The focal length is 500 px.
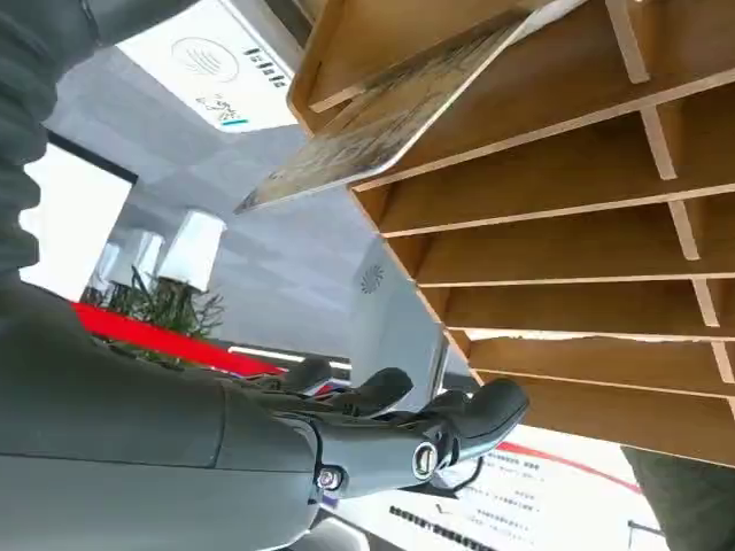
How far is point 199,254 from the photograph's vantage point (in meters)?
2.905

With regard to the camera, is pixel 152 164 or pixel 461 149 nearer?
pixel 461 149

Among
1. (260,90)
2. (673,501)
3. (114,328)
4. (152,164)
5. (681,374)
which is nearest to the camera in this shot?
(681,374)

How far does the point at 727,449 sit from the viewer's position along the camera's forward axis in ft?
0.536

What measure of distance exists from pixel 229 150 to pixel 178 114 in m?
0.254

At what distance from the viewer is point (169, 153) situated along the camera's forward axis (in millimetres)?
2294

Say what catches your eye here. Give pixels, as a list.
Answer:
- card (388,110)

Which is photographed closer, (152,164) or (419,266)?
(419,266)

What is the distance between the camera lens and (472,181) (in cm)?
16.1

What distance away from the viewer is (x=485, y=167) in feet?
0.524

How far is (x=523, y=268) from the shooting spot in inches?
6.43

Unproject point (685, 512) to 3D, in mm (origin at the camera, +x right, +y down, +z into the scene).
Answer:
(362, 270, 557)

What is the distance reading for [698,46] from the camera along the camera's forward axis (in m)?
0.096

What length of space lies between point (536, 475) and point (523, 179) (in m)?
5.227

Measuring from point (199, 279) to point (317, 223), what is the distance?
825 millimetres

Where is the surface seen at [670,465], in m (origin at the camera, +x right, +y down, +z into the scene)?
(0.358, 0.225, 0.579)

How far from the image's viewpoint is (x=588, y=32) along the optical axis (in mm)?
119

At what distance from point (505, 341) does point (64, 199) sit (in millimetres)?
2870
